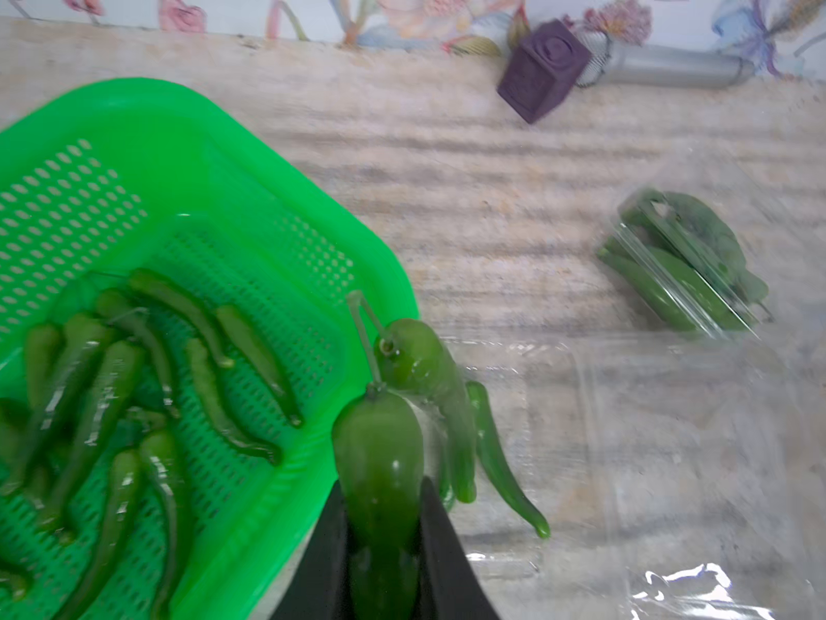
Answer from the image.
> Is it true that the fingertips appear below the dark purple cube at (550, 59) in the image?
Yes
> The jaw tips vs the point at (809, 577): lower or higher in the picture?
Higher
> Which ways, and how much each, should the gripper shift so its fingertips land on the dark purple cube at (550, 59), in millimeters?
Right by 156 mm, up by 132 mm and forward by 326 mm
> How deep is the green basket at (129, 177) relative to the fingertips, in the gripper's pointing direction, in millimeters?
199 mm
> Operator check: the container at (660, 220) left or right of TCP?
Right
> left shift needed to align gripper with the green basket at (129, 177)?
Yes
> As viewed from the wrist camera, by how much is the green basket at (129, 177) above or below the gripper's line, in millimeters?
Up by 50 mm
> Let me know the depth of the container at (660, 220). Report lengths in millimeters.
309 mm
